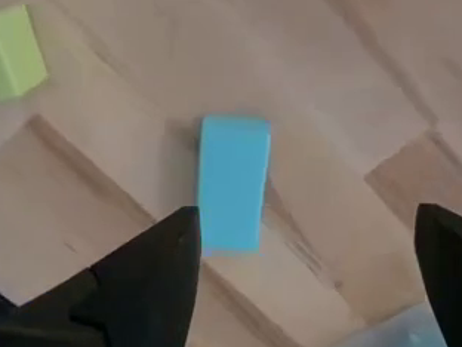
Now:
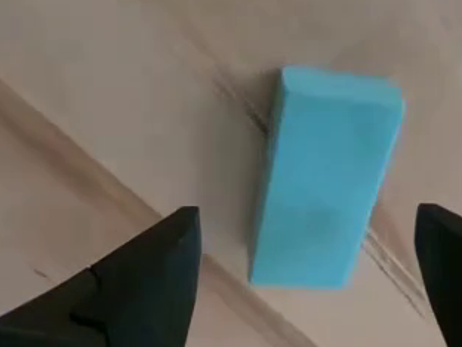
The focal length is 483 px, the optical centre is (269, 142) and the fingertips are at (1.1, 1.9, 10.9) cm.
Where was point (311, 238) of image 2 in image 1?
[225, 213]
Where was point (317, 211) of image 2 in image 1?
[230, 198]
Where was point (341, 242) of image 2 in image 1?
[244, 216]
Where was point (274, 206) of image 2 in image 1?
[204, 196]
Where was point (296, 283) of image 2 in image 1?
[221, 247]
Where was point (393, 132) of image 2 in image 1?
[264, 149]
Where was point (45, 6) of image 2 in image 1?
[76, 86]
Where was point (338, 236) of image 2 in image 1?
[241, 212]
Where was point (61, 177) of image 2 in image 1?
[83, 182]
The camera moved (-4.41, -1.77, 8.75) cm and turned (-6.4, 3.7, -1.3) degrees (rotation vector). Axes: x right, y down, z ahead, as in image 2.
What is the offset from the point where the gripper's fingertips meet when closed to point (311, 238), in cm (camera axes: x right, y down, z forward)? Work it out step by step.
Match in image 1: (225, 213)
Lens distortion: small
Without the rotation = (225, 213) rotated by (6.4, -3.7, 1.3) degrees = (193, 158)
Shift in x = 193 - 311 = -118 px
Pixels from centre = 193 - 269 = -76 px
Depth = (focal length * move right - pixels from centre * move ahead) / shift = (483 * (-4.41) - (-76) * 8.75) / (-118) = (-2130.03 - (-665)) / (-118) = -1465.03 / (-118) = 12.4 cm
Right of the camera = (x - centre x) * depth / focal length = (311 - 269) * 12.4 / 483 = 1.1 cm
Down from the camera = (y - centre y) * depth / focal length = (238 - 142) * 12.4 / 483 = 2.5 cm
From the fingertips = (right, down, depth) - fingertips = (1.1, 2.5, 12.4) - (1.1, 1.9, 10.9) = (0.0, 0.6, 1.5) cm
Would the fingertips close on that exact spot? maybe
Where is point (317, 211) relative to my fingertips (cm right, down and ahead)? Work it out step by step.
Match in image 1: (230, 198)
Lens distortion: small
Without the rotation = (230, 198) rotated by (6.4, -3.7, 1.3) degrees = (198, 143)
Shift in x = 198 - 317 = -119 px
Pixels from centre = 198 - 269 = -71 px
Depth = (focal length * move right - pixels from centre * move ahead) / shift = (483 * (-4.41) - (-71) * 8.75) / (-119) = (-2130.03 - (-621.25)) / (-119) = -1508.78 / (-119) = 12.7 cm
Right of the camera = (x - centre x) * depth / focal length = (317 - 269) * 12.7 / 483 = 1.3 cm
Down from the camera = (y - centre y) * depth / focal length = (211 - 142) * 12.7 / 483 = 1.8 cm
From the fingertips = (right, down, depth) - fingertips = (1.3, 1.8, 12.7) - (1.1, 1.9, 10.9) = (0.2, -0.1, 1.8) cm
Would the fingertips close on that exact spot? no
